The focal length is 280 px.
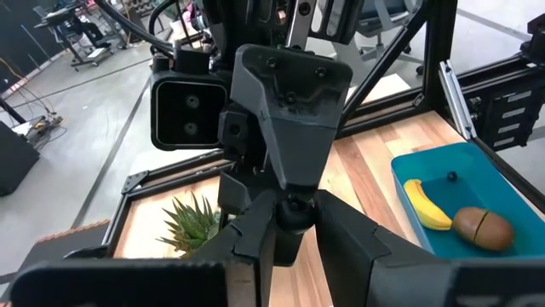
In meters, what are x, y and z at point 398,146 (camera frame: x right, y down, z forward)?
(0.260, -0.021, 0.575)

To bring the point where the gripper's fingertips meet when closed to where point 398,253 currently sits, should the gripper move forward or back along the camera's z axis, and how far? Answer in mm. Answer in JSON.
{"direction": "back", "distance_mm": 49}

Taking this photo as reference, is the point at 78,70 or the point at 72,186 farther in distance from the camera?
the point at 78,70

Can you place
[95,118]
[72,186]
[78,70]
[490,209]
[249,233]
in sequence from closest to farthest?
[249,233] → [490,209] → [72,186] → [95,118] → [78,70]

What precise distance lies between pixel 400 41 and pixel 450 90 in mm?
149

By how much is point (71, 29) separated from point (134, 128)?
3.273 meters

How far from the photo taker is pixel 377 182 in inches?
20.65

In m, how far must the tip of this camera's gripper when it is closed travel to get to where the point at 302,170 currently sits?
0.014

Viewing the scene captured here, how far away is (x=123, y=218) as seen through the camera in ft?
2.159

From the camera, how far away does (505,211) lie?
14.82 inches

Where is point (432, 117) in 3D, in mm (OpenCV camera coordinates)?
(349, -87, 607)

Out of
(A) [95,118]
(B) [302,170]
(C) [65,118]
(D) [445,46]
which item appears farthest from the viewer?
(C) [65,118]

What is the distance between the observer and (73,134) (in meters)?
3.445

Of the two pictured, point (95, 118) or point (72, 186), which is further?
point (95, 118)

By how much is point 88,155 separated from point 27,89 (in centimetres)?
291.4

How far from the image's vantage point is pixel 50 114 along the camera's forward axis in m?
3.744

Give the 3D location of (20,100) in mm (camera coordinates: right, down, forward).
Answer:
(-4013, -887, 4316)

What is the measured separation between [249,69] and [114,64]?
20.074ft

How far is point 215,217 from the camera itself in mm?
473

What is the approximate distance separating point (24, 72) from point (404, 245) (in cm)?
623.9

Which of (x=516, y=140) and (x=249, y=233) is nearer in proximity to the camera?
(x=249, y=233)

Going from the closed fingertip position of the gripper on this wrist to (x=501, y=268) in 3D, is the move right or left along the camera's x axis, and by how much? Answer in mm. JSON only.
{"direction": "right", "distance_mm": 19}

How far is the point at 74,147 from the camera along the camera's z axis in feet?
10.288

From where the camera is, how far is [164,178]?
72.8cm

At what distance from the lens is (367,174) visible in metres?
0.544

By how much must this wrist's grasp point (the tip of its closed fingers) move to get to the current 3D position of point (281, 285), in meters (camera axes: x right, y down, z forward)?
(0.001, 0.182, 0.322)

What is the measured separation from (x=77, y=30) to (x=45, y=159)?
2.928 m
